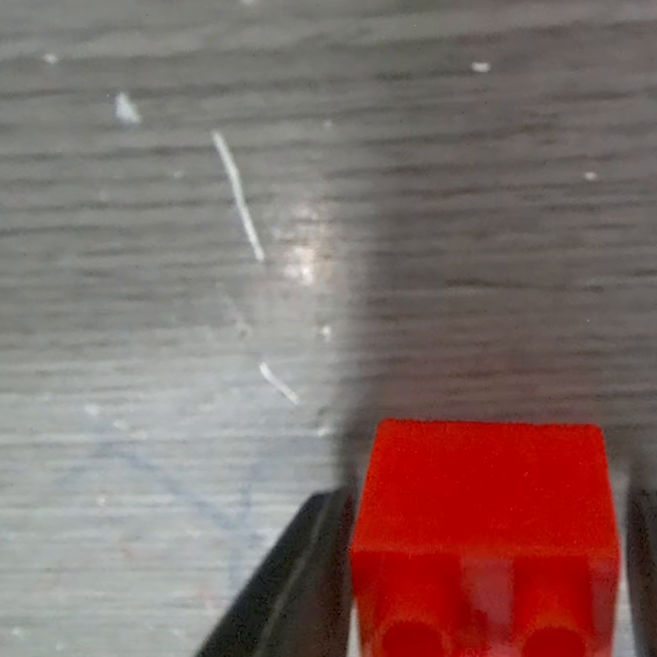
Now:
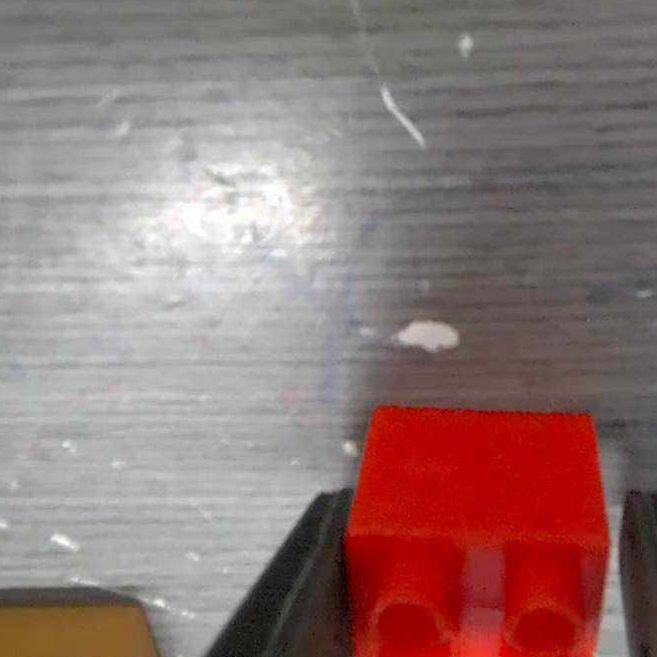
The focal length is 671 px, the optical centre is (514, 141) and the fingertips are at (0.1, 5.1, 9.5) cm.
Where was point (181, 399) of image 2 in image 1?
[112, 596]
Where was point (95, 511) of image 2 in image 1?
out of view
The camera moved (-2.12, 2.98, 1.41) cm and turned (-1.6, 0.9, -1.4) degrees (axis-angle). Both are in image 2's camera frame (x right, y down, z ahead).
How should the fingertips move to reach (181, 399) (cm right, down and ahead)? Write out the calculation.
In image 1: (112, 596)
Lens distortion: small, but non-square pixels can throw off triangulation
Depth ≈ 9.3 cm
Right of the camera ≈ -4.6 cm
Down from the camera ≈ 3.3 cm
Offset = (right, down, depth) - fingertips = (-4.6, 3.3, 9.3) - (0.1, 5.1, 9.5) = (-4.7, -1.8, -0.2) cm
If I closed now, would that point be between the fingertips? maybe
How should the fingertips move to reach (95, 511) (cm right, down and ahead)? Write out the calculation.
In image 1: out of view, so can't triangulate
Depth ≈ 10.3 cm
Right of the camera ≈ -6.4 cm
Down from the camera ≈ 5.3 cm
Offset = (right, down, depth) - fingertips = (-6.4, 5.3, 10.3) - (0.1, 5.1, 9.5) = (-6.5, 0.2, 0.8) cm
If I closed now, would that point be between the fingertips? no
